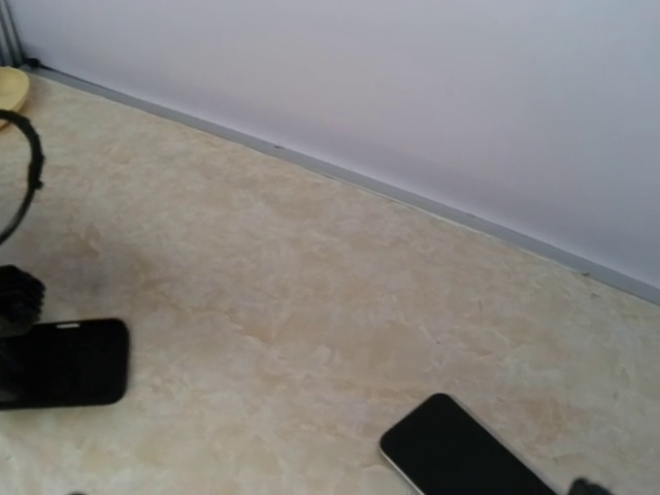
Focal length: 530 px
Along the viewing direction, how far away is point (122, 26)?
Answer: 0.630m
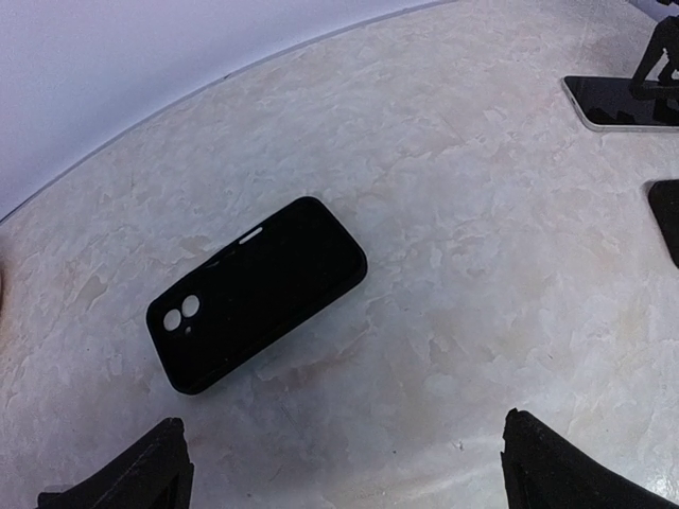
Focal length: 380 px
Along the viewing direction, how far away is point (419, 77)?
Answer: 0.316m
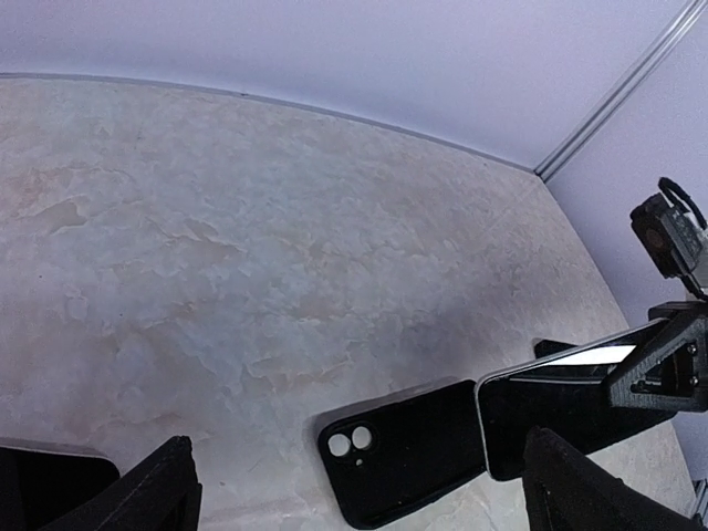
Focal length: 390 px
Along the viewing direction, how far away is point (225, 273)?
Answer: 0.274m
